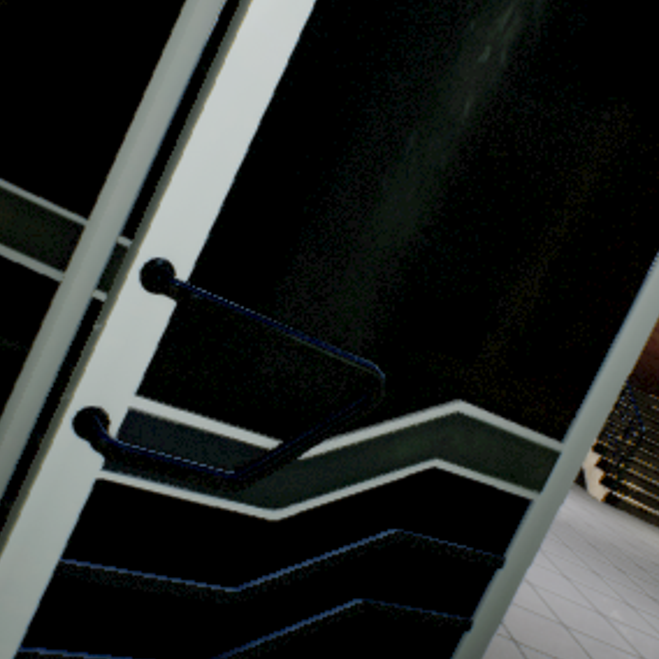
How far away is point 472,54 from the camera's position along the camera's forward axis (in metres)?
1.14

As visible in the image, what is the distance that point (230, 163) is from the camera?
991mm

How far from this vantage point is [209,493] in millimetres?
1118

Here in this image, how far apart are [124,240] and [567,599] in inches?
152

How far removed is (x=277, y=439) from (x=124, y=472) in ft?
0.79

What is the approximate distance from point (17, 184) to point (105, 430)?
2.07 feet

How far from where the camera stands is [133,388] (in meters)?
1.01

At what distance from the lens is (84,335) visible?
1392mm

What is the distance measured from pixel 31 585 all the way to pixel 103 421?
0.85ft

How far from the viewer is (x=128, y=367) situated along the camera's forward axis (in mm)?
1000

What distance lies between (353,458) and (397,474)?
0.10 meters

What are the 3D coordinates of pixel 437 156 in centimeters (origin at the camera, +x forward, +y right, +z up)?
(116, 17, 27)

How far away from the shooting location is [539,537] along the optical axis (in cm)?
152

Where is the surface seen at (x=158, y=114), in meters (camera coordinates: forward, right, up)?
(1.34, -0.31, 0.38)

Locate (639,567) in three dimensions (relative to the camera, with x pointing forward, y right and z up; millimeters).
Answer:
(6510, 2728, -2111)

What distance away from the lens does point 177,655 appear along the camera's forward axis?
3.89 ft

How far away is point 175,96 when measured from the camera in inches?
52.7

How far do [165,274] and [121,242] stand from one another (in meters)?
0.48
